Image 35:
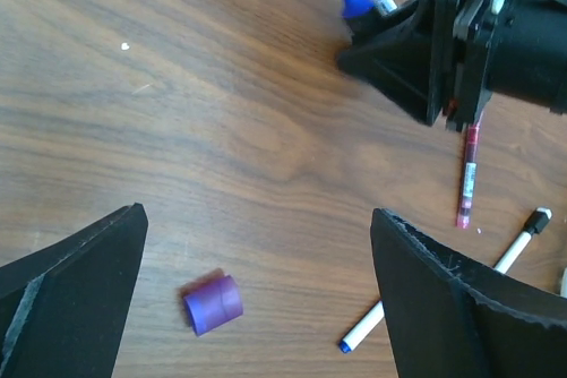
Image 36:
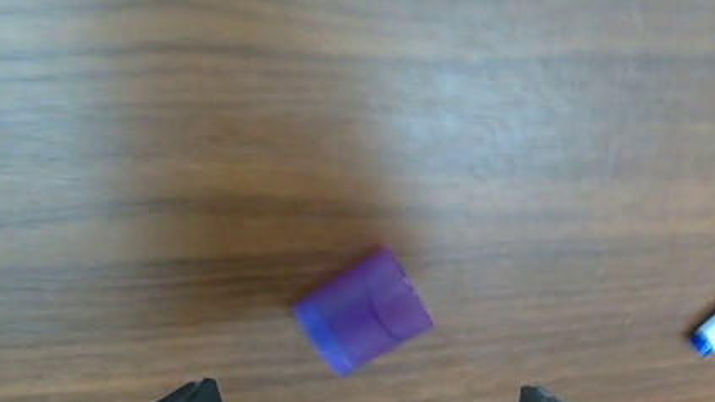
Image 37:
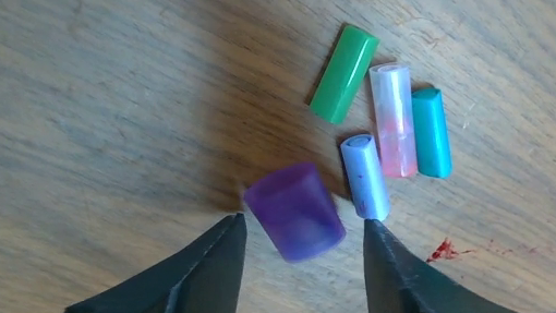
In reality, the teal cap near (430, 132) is 1.1 centimeters wide.
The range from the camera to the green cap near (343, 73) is 13.6 centimeters.
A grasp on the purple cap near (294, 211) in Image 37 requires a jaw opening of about 2.6 centimeters.
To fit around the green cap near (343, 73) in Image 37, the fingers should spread 1.2 centimeters.
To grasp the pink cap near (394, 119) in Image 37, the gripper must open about 1.2 centimeters.
